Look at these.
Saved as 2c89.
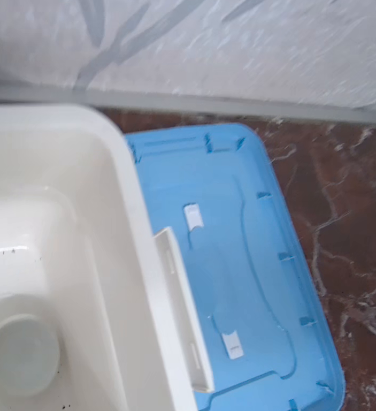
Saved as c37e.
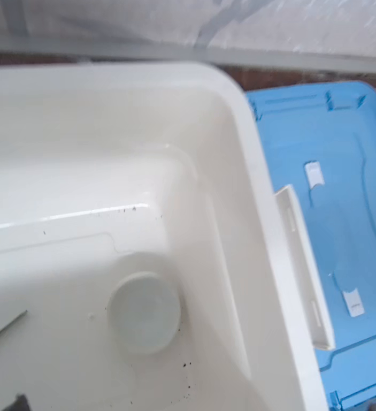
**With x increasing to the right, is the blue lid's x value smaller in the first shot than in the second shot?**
Yes.

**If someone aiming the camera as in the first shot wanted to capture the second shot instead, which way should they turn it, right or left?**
Left.

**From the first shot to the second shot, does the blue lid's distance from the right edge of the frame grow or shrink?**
Shrink.

